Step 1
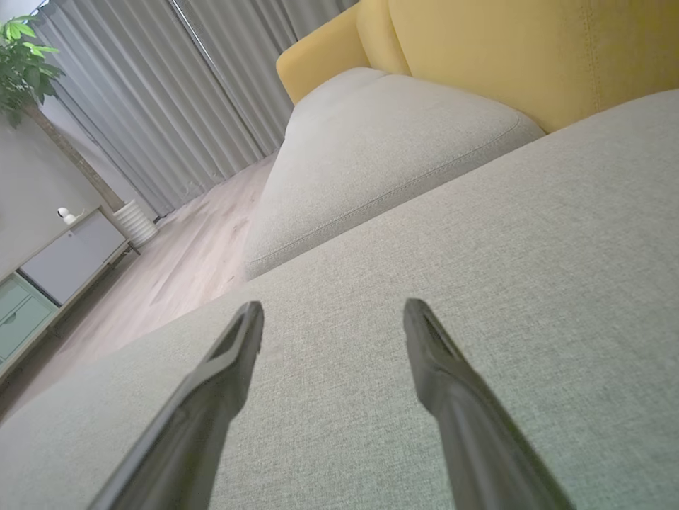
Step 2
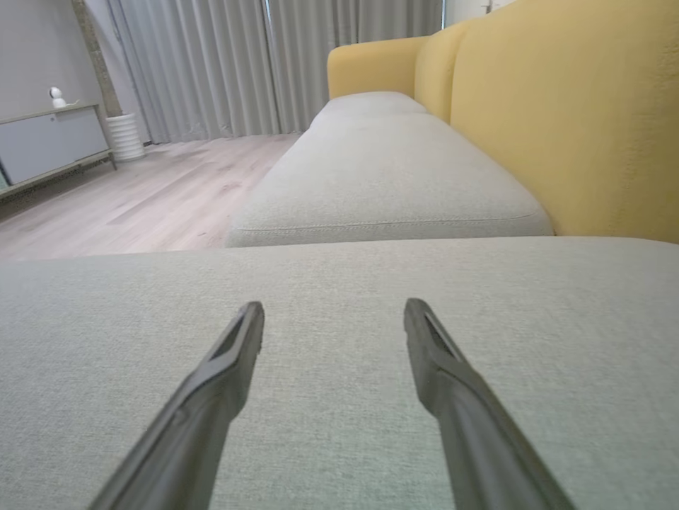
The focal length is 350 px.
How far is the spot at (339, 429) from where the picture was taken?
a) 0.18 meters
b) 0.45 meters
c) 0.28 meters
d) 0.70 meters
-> a
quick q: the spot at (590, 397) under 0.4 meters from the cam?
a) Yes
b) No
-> a
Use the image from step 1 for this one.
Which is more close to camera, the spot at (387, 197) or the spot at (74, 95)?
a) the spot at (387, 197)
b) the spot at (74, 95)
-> a
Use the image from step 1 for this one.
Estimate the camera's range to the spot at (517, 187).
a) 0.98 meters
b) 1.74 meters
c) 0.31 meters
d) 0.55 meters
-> c
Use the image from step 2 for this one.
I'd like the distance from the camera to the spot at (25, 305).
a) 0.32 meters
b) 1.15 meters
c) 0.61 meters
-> a
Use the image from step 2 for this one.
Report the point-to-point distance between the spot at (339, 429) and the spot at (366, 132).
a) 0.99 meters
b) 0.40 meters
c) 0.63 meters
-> a
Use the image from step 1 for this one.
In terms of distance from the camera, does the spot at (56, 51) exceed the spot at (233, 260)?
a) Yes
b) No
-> a
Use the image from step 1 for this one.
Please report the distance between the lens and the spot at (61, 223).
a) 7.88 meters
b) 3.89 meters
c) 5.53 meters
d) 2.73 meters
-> d
